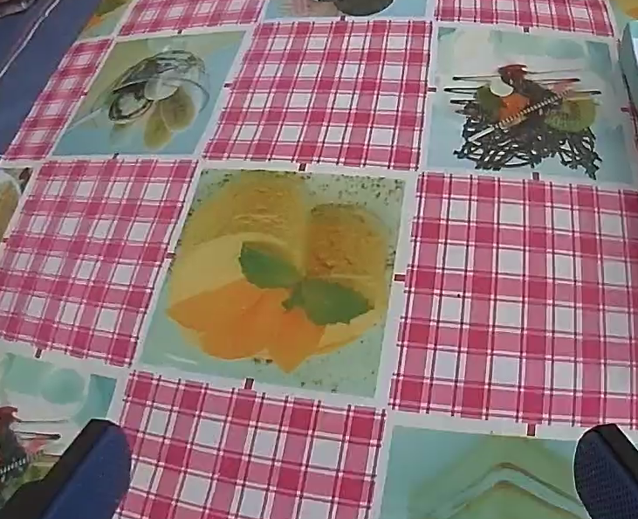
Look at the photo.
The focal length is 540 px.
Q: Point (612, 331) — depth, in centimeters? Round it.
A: It's roughly 21 cm from the lens.
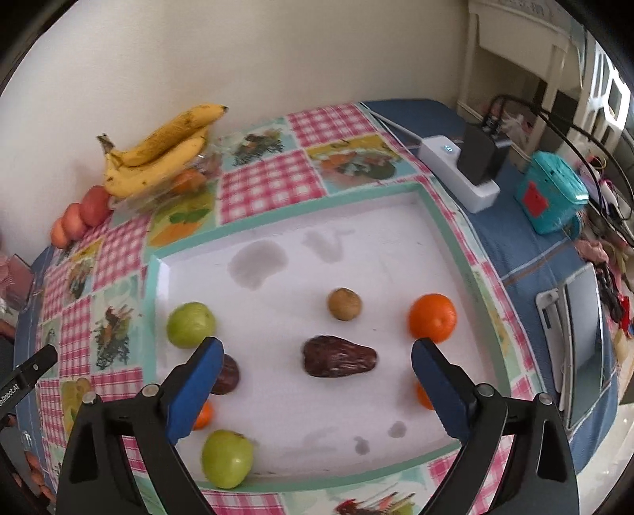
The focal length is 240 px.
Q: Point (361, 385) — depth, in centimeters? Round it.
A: It's roughly 17 cm from the lens.
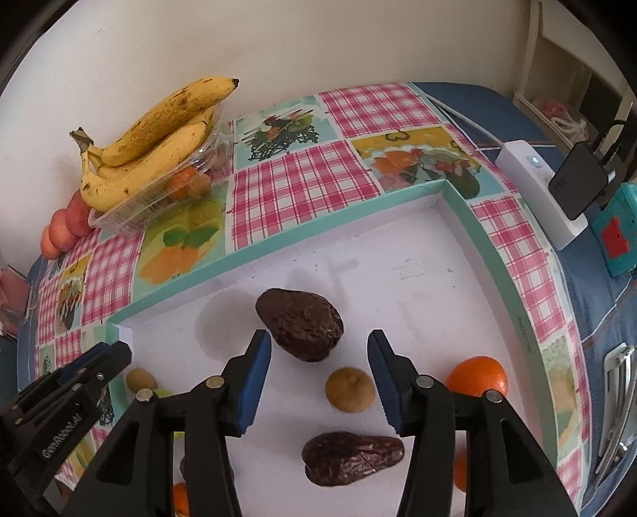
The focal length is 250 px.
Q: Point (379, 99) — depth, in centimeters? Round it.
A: It's roughly 24 cm from the lens.
